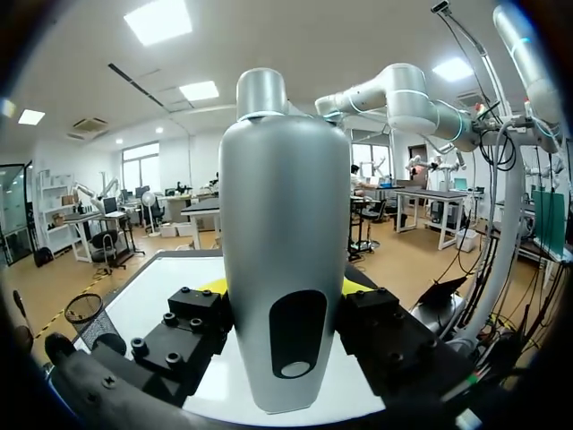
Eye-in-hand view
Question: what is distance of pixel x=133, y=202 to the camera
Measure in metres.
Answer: 4.22 m

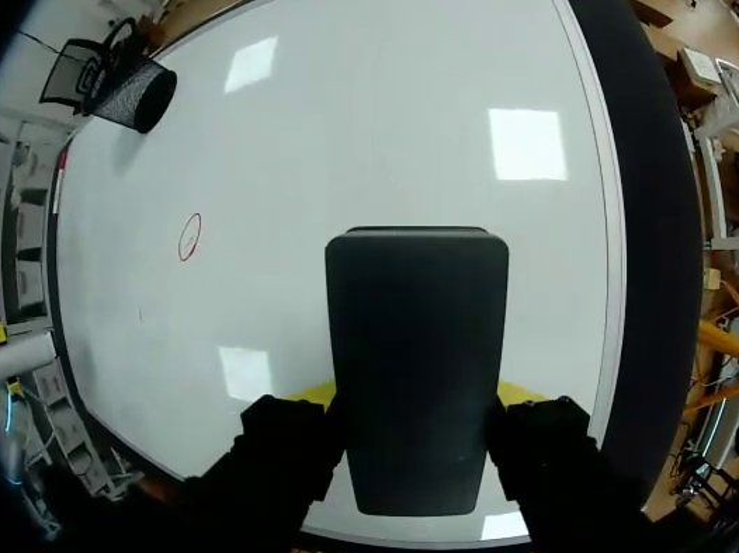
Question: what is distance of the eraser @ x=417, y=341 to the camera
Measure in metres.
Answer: 0.08 m

